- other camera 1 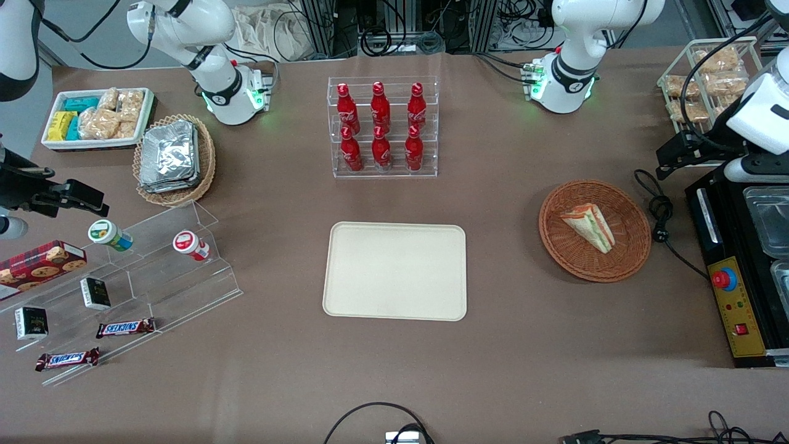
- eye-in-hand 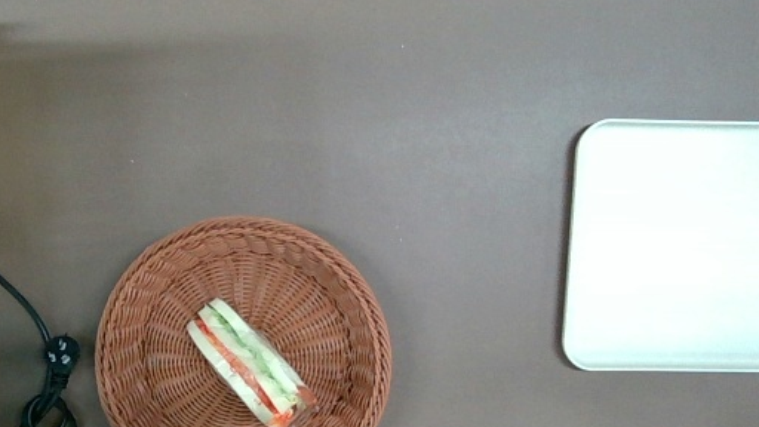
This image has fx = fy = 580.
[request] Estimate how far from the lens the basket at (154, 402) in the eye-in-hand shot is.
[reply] roughly 0.616 m
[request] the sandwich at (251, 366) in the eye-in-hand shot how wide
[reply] roughly 0.052 m
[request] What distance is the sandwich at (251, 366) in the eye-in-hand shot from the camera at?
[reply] roughly 0.530 m
